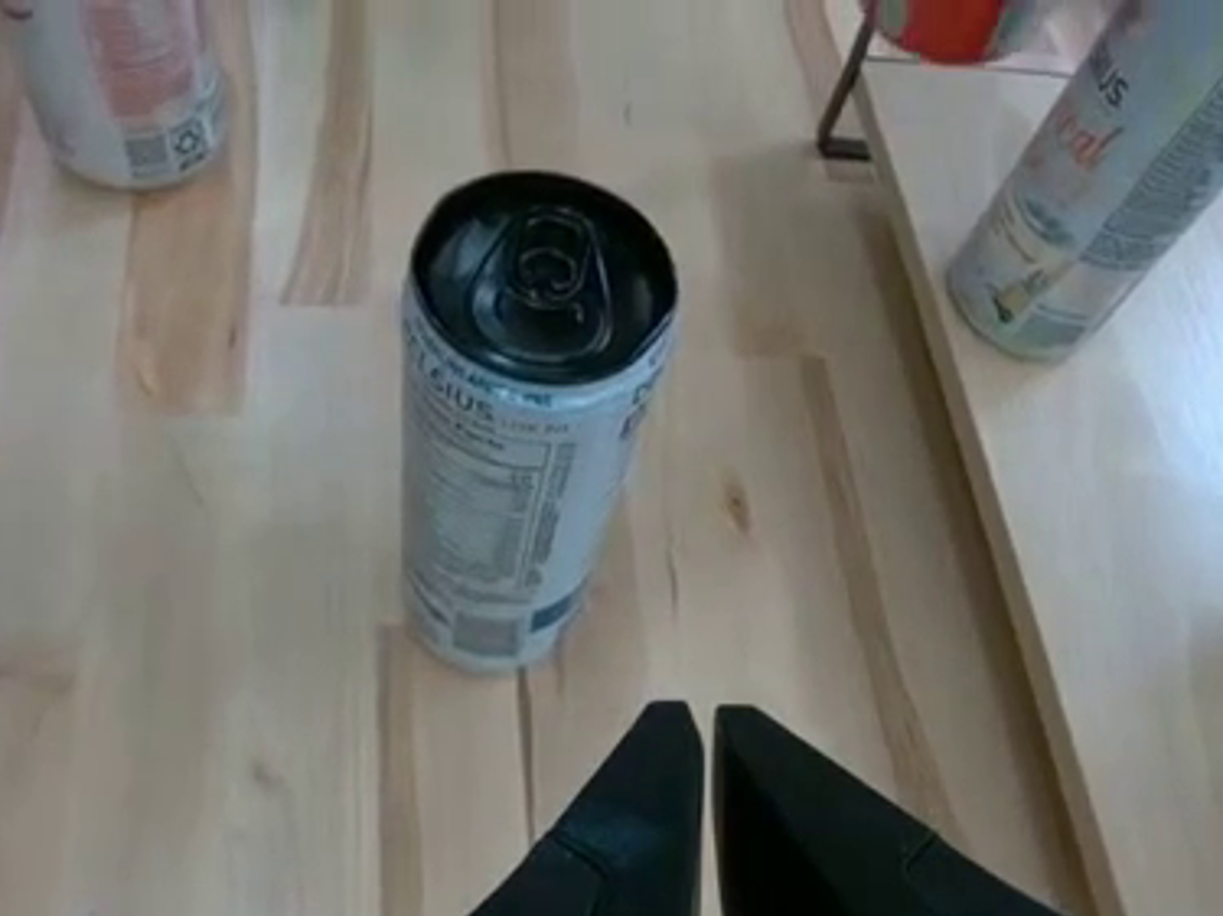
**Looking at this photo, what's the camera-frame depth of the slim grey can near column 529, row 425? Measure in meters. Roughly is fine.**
0.22 m.

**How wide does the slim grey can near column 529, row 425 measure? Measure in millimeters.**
51 mm.

